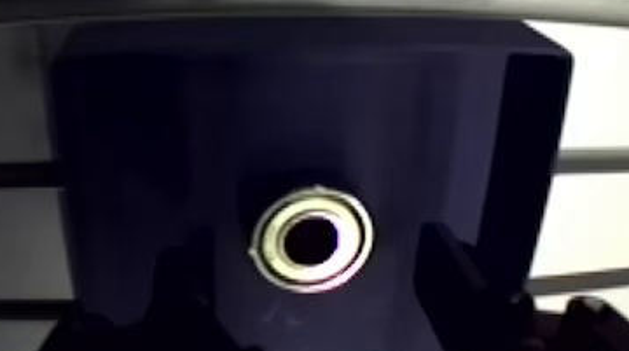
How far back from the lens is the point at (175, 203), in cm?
18.5 centimeters
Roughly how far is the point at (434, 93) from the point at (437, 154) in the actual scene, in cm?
1.9 centimeters
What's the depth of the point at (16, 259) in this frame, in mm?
191 millimeters
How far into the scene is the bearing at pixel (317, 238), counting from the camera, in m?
0.187 meters
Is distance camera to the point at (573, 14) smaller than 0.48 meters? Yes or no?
Yes
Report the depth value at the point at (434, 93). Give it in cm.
18.3 centimeters
